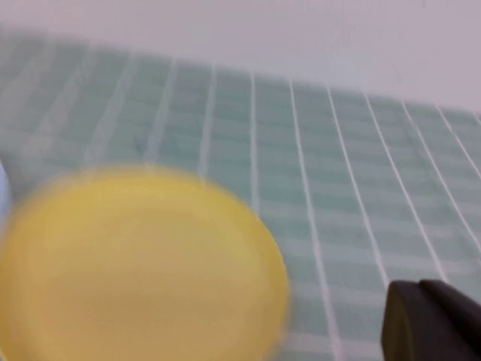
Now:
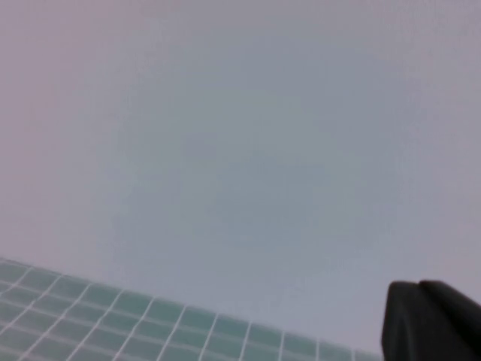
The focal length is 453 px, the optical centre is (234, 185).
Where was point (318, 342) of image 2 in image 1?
[255, 80]
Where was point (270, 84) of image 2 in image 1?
out of view
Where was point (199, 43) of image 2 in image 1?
out of view
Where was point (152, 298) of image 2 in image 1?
[59, 50]
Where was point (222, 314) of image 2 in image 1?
[146, 61]
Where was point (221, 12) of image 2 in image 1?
out of view
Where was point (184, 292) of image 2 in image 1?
[96, 37]
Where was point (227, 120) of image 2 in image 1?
out of view
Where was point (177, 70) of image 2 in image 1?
out of view
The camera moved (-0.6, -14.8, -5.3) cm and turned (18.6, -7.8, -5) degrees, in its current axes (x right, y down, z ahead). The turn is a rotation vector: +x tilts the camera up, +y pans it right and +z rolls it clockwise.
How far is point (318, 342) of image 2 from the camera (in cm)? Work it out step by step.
In image 1: (255, 80)
Lens distortion: small
With the camera's turn undone = (255, 80) rotated by (-18.6, 7.8, 5) degrees = (320, 234)
Disparity in y = 234 − 342 = -108 px
Pixels from centre = 234 − 185 = 49 px
Depth = (focal length × move down − pixels from centre × move ahead) / disparity = (453 × (-14.8) − 49 × (-5.3)) / (-108) = (-6704.4 − (-259.7)) / (-108) = -6444.7 / (-108) = 59.7 cm
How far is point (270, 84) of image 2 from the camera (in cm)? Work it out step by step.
In image 1: out of view, so can't triangulate
Estimated depth ≈ 50.3 cm
